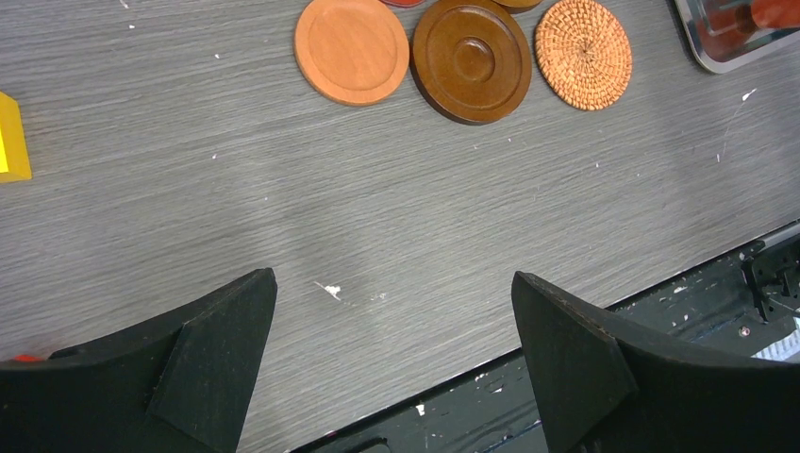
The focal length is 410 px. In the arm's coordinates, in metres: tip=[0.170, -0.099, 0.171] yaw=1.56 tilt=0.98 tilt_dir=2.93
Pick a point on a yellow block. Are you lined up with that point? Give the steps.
Yellow block: pixel (15, 165)
Spot straight below the gripper: (333, 268)
Gap right in the image ≈ -0.192 m
Gap up in the image ≈ 0.062 m
Image right, in the arm's axes = (cos(yaw), sin(yaw)) = (cos(1.56), sin(1.56)) = (0.011, 1.000)
Image up, in the arm's axes = (-sin(yaw), cos(yaw)) = (-1.000, 0.011)
Move = gap right · image right + gap up · image up = -0.192 · (0.011, 1.000) + 0.062 · (-1.000, 0.011) = (-0.064, -0.191) m
Goal = tip + move = (0.170, -0.099) + (-0.064, -0.191) = (0.106, -0.290) m
Length of the move = √((-0.064)² + (-0.191)²) = 0.201 m
Lined up (within 0.02 m)? 0.201 ≥ 0.02, so no
